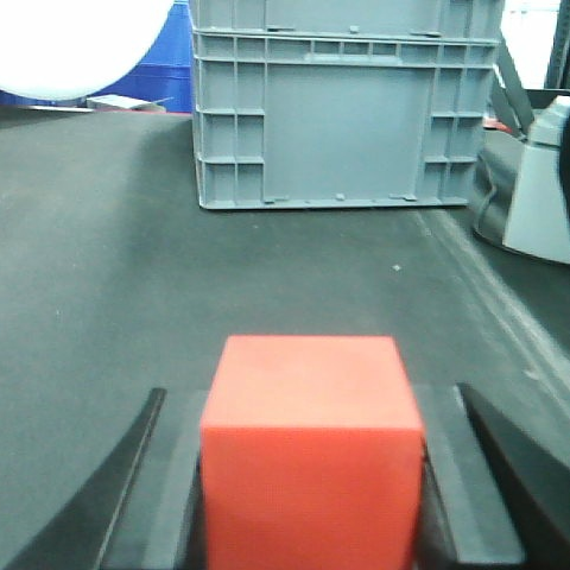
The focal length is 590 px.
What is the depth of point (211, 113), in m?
0.769
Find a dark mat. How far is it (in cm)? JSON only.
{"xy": [67, 273], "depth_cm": 64.5}
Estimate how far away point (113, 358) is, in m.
0.512
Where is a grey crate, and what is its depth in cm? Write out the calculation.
Position in the image: (339, 107)
Edges: (194, 120), (481, 130)
Apparent span = √((481 − 194)² + (130 − 120)²) = 287 px
Real span ≈ 39.5 cm
Distance from the camera = focal length × real span ÷ apparent span = 590 × 39.5 ÷ 287 = 81.2 cm
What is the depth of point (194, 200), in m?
0.864
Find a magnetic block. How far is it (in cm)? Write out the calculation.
Position in the image: (311, 456)
Edges: (201, 452), (423, 452)
Apparent span = 423 − 201 = 222 px
Real span ≈ 3.3 cm
Distance from the camera = focal length × real span ÷ apparent span = 590 × 3.3 ÷ 222 = 8.8 cm
